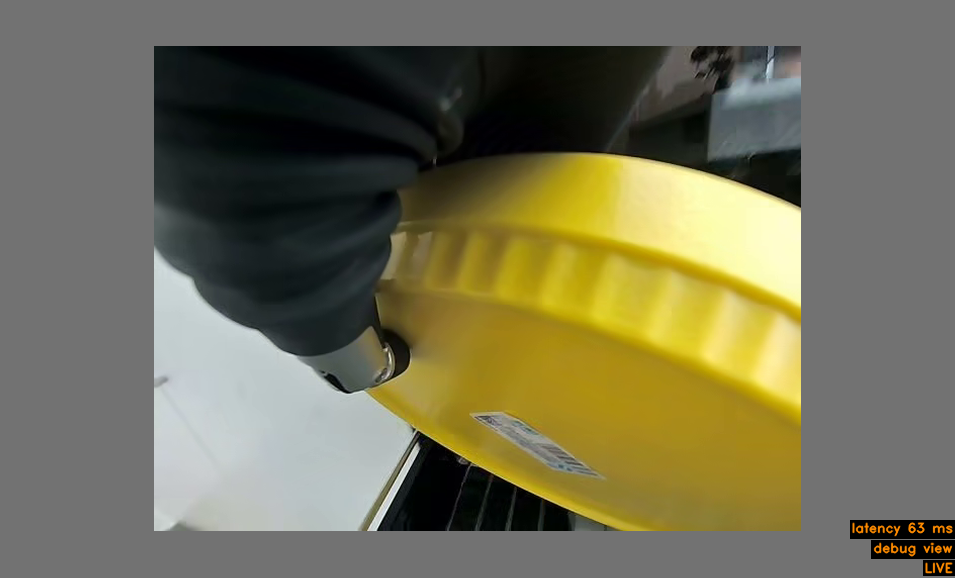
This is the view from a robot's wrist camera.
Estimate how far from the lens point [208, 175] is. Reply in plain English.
The depth is 4.7 centimeters.
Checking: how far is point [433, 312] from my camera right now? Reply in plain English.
About 11.5 centimeters.
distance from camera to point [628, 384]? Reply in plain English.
I'd estimate 9.8 centimeters.
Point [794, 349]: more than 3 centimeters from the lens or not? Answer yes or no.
Yes.
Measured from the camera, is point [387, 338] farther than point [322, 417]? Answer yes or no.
No.
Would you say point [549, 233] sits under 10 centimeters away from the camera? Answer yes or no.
Yes.
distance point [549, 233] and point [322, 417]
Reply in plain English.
Best guess: 36.9 centimeters.
